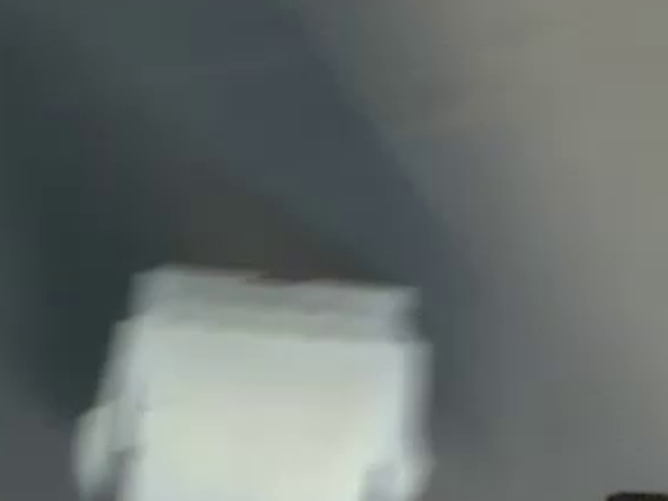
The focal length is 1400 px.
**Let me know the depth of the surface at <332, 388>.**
4.7 inches

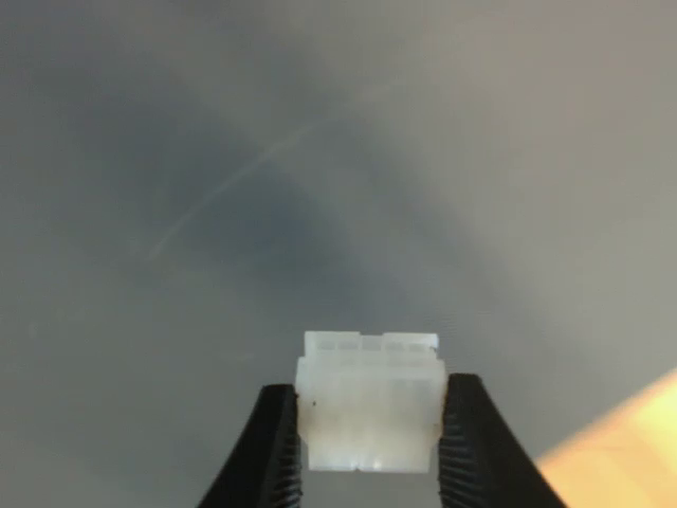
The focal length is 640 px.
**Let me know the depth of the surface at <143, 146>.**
5.1 inches

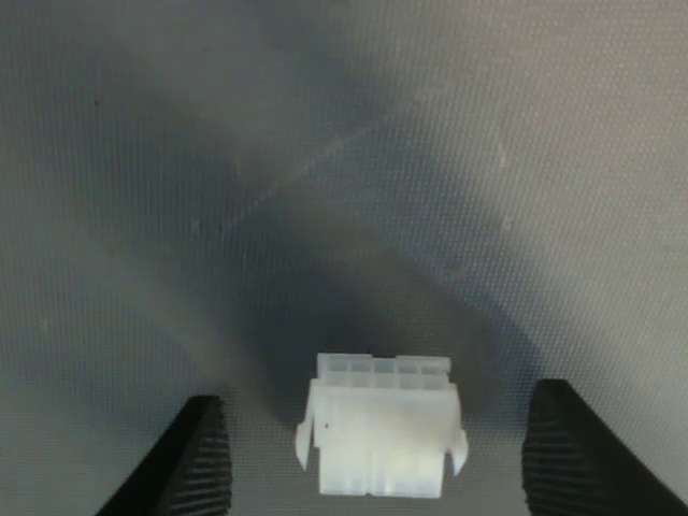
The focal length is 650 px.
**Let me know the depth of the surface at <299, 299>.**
4.3 inches

